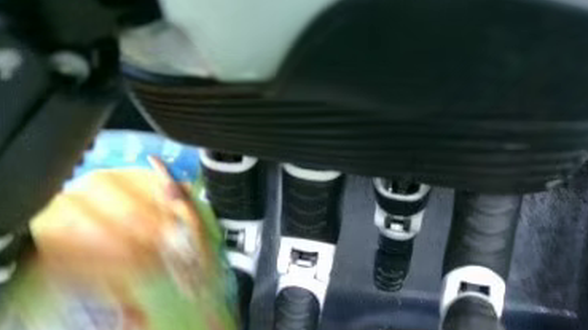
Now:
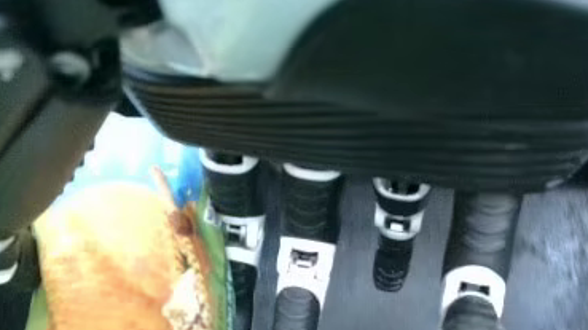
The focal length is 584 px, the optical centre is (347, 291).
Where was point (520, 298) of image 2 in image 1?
hidden
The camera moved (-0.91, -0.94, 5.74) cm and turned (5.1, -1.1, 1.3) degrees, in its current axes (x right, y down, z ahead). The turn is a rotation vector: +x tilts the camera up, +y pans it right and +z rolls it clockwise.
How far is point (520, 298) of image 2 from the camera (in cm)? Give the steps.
In image 1: hidden, so can't triangulate
Estimated depth: about 36.7 cm
